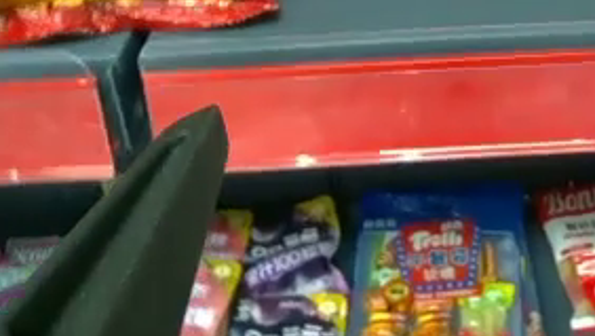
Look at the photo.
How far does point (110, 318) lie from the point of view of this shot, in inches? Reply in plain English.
Measured from the camera, point (110, 318) is 4 inches away.
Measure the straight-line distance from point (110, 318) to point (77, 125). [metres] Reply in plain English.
The distance from point (110, 318) to point (77, 125) is 0.21 metres.
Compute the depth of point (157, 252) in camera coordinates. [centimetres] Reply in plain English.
Measured from the camera, point (157, 252) is 10 centimetres away.
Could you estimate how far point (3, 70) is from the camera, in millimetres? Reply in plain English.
In camera coordinates, point (3, 70) has a depth of 286 millimetres.
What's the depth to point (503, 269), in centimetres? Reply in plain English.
The depth of point (503, 269) is 61 centimetres.
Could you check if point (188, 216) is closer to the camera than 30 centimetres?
yes
